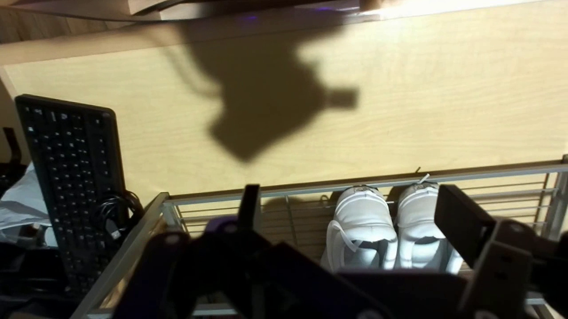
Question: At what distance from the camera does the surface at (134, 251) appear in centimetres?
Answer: I'd say 46.4 centimetres.

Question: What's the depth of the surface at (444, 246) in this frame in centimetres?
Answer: 41.7 centimetres or so.

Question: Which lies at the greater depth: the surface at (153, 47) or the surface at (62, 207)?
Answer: The farther one is the surface at (62, 207).

